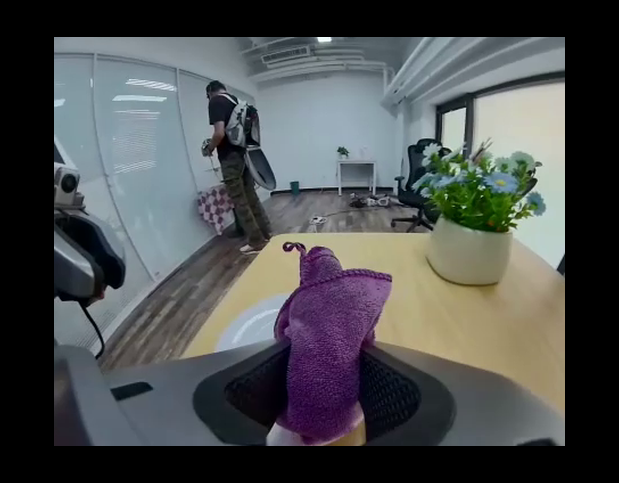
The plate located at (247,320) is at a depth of 0.170 meters.
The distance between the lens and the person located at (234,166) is 1.446 meters.
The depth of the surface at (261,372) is 0.063 meters.
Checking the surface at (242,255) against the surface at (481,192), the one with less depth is the surface at (481,192).
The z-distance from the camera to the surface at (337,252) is 0.293 meters.
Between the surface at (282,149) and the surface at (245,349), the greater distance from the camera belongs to the surface at (282,149).
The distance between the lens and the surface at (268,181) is 1.607 meters.
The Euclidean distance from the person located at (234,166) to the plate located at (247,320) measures 1.600 meters.
